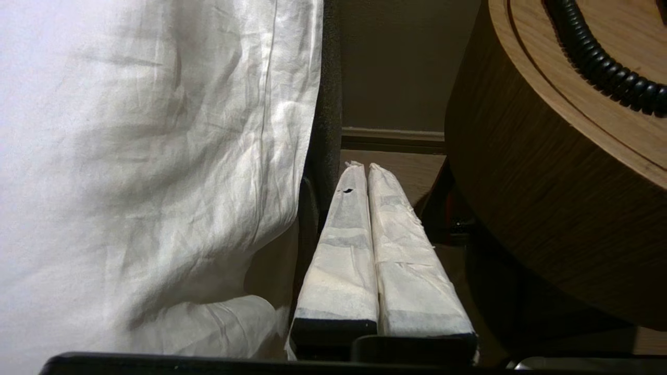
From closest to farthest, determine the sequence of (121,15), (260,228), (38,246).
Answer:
(38,246) < (121,15) < (260,228)

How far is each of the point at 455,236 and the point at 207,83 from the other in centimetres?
71.4

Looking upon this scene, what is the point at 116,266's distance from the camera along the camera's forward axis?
140 millimetres

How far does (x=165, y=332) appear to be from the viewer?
15.5 cm

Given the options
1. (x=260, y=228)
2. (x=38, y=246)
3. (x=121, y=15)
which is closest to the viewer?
(x=38, y=246)

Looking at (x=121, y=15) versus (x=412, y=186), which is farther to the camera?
(x=412, y=186)

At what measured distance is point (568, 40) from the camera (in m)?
0.239

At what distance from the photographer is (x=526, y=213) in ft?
0.910

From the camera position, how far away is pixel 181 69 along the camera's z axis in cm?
18.0

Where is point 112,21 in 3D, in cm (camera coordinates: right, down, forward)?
(-10.7, -8.0, 15.5)

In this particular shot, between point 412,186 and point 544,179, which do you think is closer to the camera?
point 544,179

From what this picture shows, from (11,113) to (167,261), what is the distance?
87mm

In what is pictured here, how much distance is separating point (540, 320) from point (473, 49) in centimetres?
50.3

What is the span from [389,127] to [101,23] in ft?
2.572

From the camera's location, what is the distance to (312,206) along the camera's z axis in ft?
1.648

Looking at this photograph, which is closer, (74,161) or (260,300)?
(74,161)

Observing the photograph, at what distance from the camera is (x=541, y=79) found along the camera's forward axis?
226 mm

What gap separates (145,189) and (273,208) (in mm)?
84

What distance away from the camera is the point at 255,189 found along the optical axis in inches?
8.25

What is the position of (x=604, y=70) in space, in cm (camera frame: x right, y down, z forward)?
(17.2, -7.9, 21.7)

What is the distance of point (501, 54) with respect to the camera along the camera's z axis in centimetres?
24.5

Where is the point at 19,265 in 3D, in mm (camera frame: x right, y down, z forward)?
(-124, 29, 127)

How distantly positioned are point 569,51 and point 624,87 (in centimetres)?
4.6
